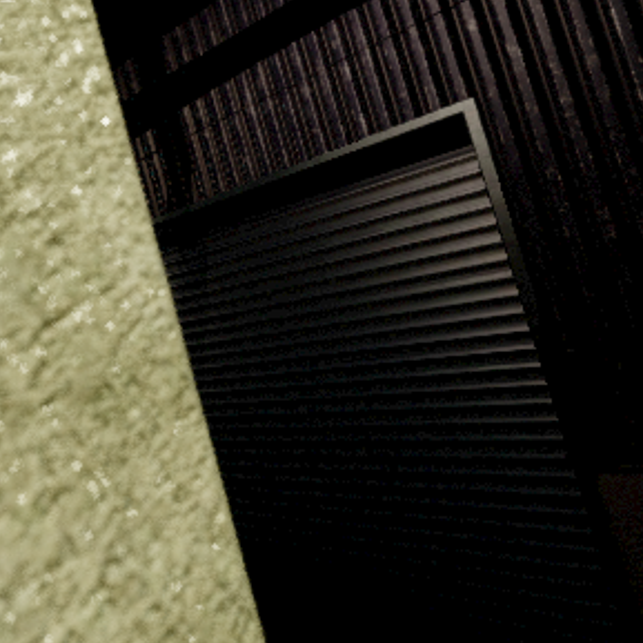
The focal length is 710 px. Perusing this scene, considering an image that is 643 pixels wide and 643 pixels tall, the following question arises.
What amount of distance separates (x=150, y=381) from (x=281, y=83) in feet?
15.6

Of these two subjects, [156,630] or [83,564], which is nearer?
[83,564]

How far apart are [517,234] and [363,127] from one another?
1.12 metres

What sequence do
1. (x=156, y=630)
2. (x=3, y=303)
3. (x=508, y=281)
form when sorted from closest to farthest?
(x=3, y=303) → (x=156, y=630) → (x=508, y=281)

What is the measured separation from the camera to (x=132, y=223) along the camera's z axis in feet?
1.12

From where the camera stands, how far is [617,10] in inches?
142

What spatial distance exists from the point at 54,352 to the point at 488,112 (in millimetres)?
4078

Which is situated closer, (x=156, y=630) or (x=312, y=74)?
(x=156, y=630)

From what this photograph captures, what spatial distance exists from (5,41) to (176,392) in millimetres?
187

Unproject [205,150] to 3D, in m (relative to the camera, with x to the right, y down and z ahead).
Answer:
(-0.89, -1.33, 5.33)

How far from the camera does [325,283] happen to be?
5371 mm

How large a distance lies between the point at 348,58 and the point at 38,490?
4.51m

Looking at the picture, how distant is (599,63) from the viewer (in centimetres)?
371

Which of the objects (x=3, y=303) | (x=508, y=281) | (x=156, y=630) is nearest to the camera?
(x=3, y=303)

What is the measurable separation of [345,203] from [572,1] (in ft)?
6.29

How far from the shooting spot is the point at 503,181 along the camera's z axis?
414cm

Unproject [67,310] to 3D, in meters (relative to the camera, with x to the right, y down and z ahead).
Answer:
(-0.11, 0.00, 0.31)

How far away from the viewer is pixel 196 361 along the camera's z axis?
6420mm

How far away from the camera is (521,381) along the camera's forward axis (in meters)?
4.73

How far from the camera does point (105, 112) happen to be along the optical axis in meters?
0.33

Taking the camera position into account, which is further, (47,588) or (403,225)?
(403,225)

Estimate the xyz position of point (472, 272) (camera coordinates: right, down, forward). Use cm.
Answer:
(89, -34, 471)

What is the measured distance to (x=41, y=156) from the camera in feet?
0.99
